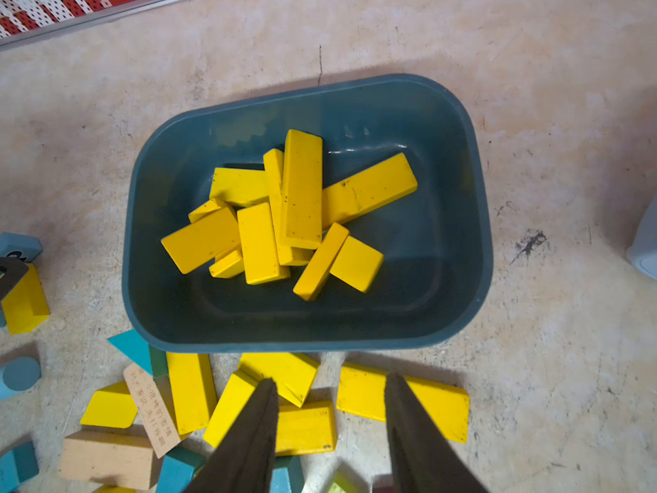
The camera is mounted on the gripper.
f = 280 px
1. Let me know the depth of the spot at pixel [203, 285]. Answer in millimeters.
251 millimeters from the camera.
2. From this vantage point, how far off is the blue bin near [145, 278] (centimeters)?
Around 21 centimeters.
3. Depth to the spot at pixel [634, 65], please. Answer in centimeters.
Approximately 22 centimeters.
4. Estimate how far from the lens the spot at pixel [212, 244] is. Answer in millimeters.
224 millimeters or so.
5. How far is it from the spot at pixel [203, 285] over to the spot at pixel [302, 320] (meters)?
Estimated: 0.10 meters.
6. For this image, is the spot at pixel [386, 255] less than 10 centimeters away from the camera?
No
